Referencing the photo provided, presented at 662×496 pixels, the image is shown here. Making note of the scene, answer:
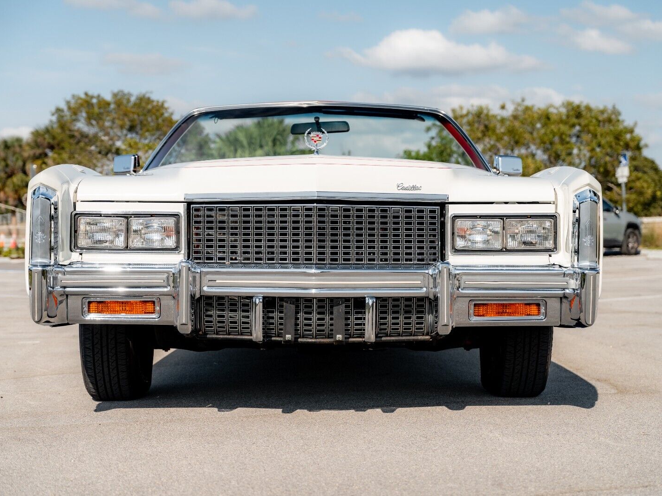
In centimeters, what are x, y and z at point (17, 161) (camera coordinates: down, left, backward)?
(-552, 2002, -5093)

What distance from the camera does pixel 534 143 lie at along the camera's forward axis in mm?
35606

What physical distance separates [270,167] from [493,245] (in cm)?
119

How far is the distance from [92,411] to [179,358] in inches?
75.0

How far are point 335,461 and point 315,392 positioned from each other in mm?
1389

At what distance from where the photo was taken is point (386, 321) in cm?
397

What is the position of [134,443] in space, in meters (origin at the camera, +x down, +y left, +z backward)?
(0.91, 0.91, -3.72)

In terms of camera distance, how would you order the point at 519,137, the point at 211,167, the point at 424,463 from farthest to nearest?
the point at 519,137 > the point at 211,167 > the point at 424,463

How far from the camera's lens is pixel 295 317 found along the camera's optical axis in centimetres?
391

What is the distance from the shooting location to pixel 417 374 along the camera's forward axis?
5.48 meters

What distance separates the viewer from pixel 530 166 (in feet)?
112

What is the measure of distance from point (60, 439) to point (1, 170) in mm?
52800

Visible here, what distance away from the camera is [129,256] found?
402cm

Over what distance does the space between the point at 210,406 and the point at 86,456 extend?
102cm

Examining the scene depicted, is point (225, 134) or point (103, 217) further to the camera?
point (225, 134)

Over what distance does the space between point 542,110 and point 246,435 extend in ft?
113

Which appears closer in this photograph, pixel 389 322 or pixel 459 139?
pixel 389 322

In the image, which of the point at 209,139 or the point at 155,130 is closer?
the point at 209,139

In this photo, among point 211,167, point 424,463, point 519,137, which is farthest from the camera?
point 519,137

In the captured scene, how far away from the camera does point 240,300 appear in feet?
12.9

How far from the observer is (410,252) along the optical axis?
4.04 meters

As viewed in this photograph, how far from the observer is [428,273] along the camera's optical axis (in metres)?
3.93

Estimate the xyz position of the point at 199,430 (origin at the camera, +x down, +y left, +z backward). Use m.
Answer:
(0.90, 0.65, -3.95)
